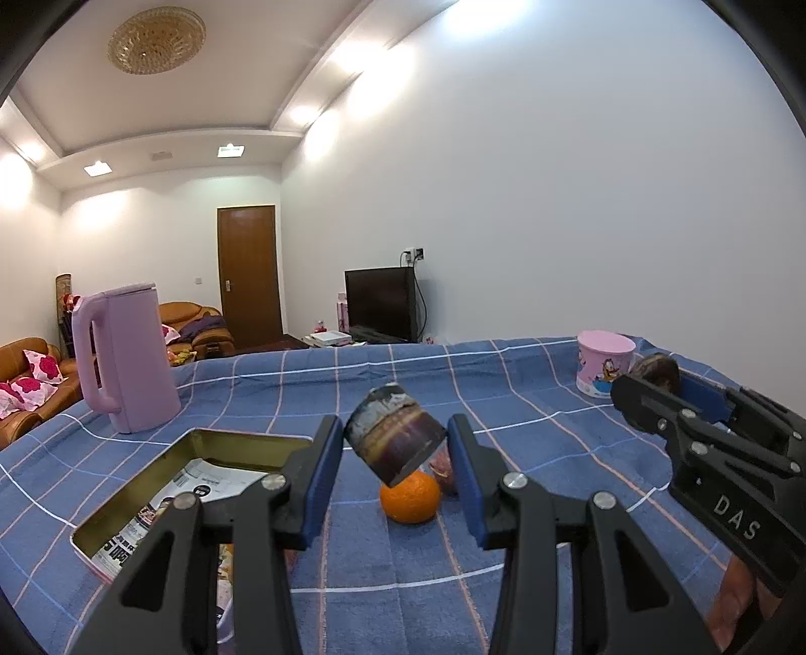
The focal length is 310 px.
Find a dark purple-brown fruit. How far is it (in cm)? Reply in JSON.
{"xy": [396, 441], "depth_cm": 10.7}
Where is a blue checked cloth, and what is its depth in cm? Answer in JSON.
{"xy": [504, 403], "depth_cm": 41.0}
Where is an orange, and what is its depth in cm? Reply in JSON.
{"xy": [411, 497], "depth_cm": 20.5}
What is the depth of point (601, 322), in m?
0.98
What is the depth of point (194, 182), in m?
3.22
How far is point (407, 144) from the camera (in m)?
1.67
